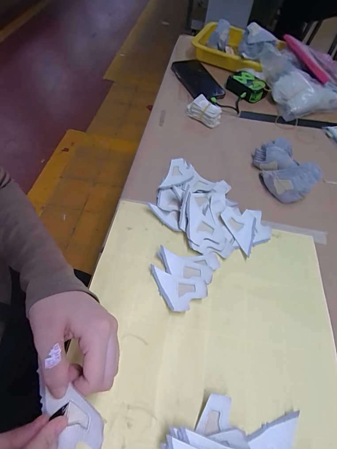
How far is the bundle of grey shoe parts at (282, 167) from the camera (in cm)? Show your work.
Edge pixels: (256, 148), (307, 194)
Physical size: about 12.1 cm
Apparent size = sqrt((307 - 256)^2 + (194 - 148)^2) = 69 px
Focal length: about 250 px
Distance from the camera = focal length * physical size / apparent size = 250 * 12.1 / 69 = 43.8 cm
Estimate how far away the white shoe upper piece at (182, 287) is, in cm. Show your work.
Edge pixels: (151, 272), (207, 288)
Physical size: about 7.6 cm
Apparent size = sqrt((207 - 151)^2 + (288 - 272)^2) = 58 px
Distance from the camera = focal length * physical size / apparent size = 250 * 7.6 / 58 = 32.8 cm
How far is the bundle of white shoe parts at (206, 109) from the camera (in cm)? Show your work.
Edge pixels: (191, 102), (219, 123)
Physical size: about 7.6 cm
Apparent size = sqrt((219 - 191)^2 + (123 - 102)^2) = 35 px
Distance from the camera = focal length * physical size / apparent size = 250 * 7.6 / 35 = 54.3 cm
